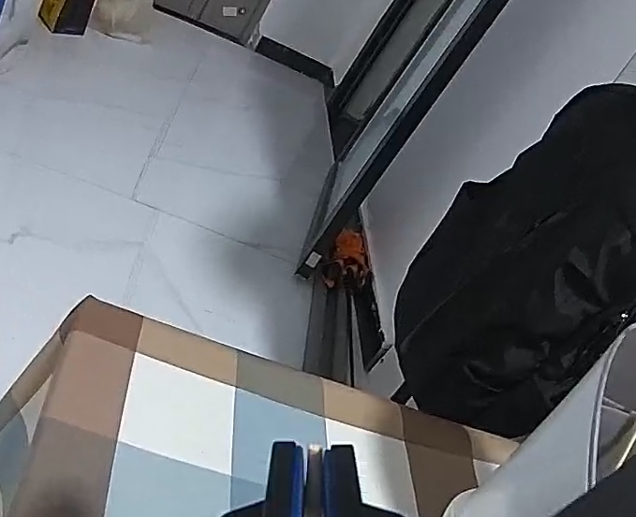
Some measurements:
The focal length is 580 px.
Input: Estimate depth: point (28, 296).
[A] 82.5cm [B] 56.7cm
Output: A
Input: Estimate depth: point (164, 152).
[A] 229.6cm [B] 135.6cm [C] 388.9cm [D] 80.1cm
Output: B
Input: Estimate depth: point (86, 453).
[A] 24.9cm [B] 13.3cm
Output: A
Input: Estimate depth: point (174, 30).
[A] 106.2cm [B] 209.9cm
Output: B
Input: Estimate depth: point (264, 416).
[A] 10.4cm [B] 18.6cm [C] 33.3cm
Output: C
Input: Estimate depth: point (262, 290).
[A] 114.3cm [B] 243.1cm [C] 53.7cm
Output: A
